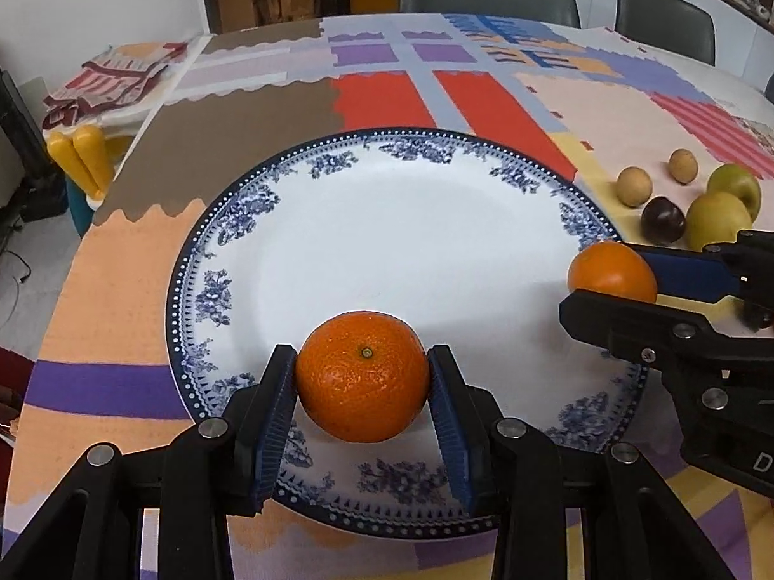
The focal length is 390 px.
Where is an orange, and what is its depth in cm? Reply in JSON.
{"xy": [360, 367], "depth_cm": 9.6}
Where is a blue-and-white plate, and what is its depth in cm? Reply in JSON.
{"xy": [452, 233], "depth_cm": 18.9}
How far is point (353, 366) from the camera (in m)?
0.097
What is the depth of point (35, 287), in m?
1.088
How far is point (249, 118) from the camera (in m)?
0.285
